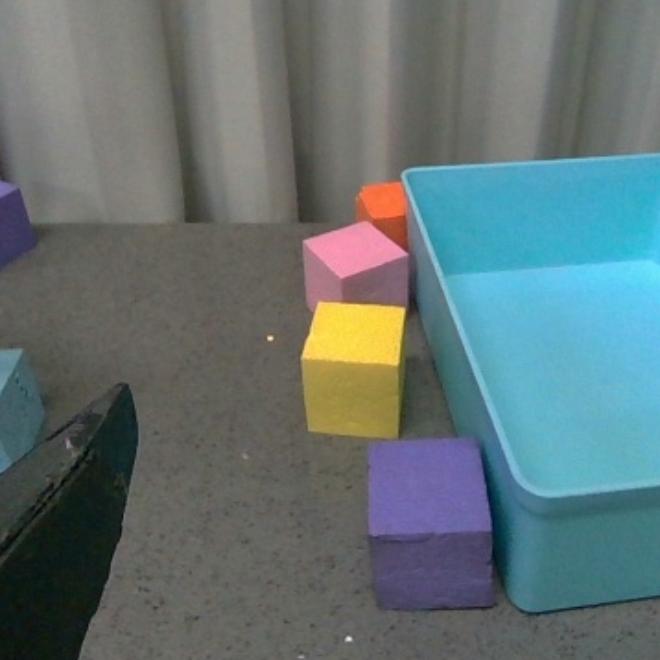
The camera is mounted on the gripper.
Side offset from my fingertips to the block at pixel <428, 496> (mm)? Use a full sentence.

Lining my fingers up with the block at pixel <428, 496> takes a sideways move of 24 mm to the right.

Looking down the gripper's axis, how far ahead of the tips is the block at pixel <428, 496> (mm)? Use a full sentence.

For the fingertips to be even with the block at pixel <428, 496>, the arm must advance 170 mm.

